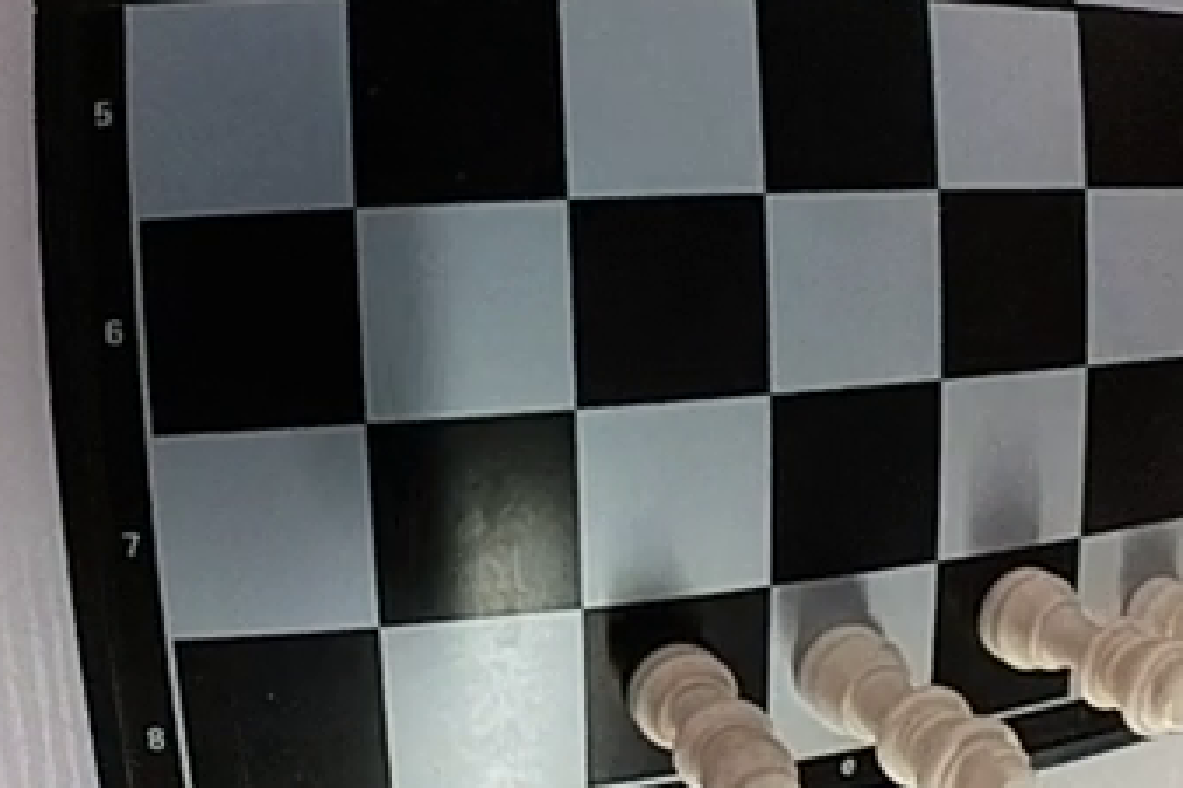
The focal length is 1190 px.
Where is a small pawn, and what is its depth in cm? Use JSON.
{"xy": [687, 709], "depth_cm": 17.2}
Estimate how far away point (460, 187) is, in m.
0.174
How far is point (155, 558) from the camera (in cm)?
17.1
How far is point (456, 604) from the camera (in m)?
0.179
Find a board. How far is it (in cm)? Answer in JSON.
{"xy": [733, 117], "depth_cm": 18.0}
